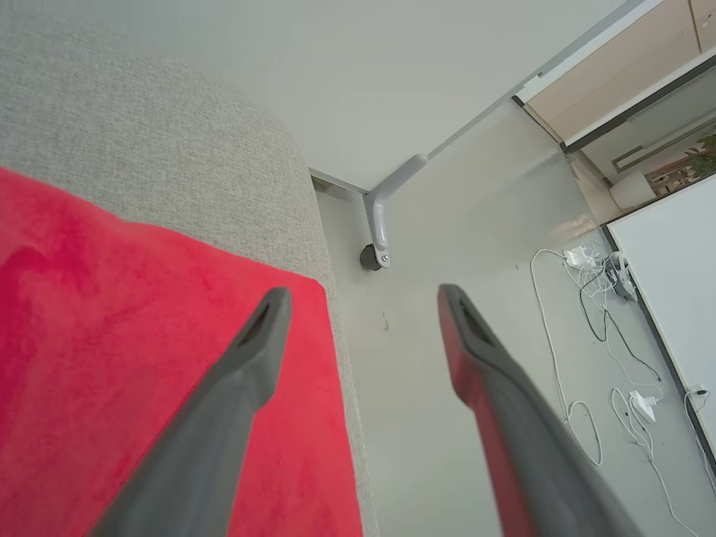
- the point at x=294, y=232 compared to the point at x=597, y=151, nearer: point at x=294, y=232
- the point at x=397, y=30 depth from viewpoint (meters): 0.555
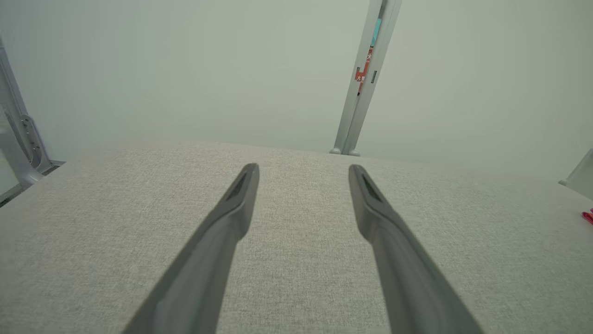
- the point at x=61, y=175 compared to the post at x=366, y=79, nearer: point at x=61, y=175
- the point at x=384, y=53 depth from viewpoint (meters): 0.625
